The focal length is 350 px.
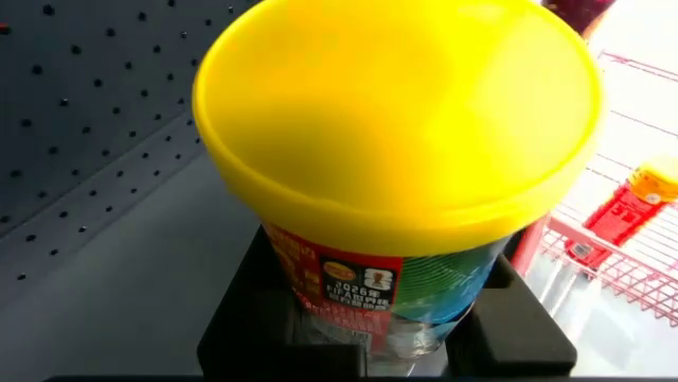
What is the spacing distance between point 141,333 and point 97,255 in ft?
0.29

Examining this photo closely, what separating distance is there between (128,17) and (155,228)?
0.17 metres

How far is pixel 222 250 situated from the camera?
288mm

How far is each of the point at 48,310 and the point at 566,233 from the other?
0.65 metres

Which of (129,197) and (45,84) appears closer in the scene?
(45,84)

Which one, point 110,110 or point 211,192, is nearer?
point 110,110

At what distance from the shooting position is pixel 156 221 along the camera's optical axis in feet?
1.01

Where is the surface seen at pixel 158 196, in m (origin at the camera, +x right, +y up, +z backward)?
(-0.172, 0.004, -0.326)

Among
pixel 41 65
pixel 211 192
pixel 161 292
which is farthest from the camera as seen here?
pixel 211 192

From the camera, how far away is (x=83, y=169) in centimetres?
27.0

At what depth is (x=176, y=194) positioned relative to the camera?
32.5 cm

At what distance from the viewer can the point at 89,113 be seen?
0.840 ft

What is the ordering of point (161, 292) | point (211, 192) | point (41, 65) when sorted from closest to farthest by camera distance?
point (41, 65), point (161, 292), point (211, 192)

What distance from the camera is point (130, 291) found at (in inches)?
10.61

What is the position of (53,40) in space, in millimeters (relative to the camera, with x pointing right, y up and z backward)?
(-186, 104, -220)

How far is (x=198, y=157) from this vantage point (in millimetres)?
355

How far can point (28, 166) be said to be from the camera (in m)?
0.24

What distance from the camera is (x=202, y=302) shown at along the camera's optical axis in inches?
10.31

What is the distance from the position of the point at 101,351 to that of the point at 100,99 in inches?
7.30

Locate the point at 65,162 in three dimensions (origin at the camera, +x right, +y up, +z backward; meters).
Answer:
(-0.208, 0.029, -0.258)

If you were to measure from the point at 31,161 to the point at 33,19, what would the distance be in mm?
95

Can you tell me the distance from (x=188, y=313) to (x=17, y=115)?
175 millimetres
